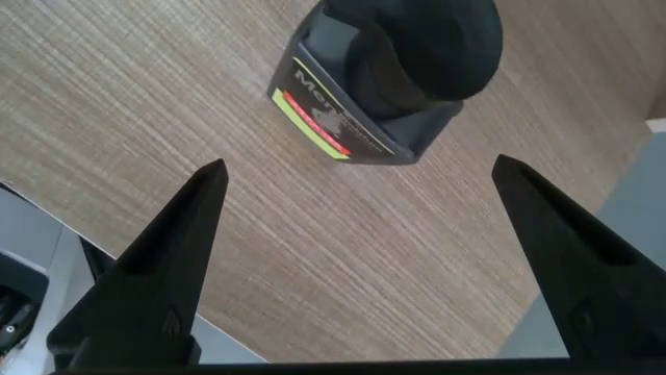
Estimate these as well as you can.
quick check: the point at x=404, y=146 or the point at x=291, y=131 closer to cam? the point at x=404, y=146
Report the point-to-point distance between the point at x=112, y=118 and the point at x=291, y=131. Answer in cm. Round it. about 10 cm
How far does the point at x=72, y=111 lie from the point of view of this shot, in cm? Round it. about 18 cm
Is the point at x=112, y=118 in front of the point at x=514, y=140, as seen from the camera? yes
Could you estimate how far the point at x=288, y=281 is from the camera, in cm? Round it. about 21 cm
Please give distance of the point at x=288, y=281 from the point at x=153, y=99. Answer in cm. Round it. about 13 cm
Please give distance of the point at x=404, y=146 from the point at x=514, y=140. Answer in cm. Round it. about 18 cm
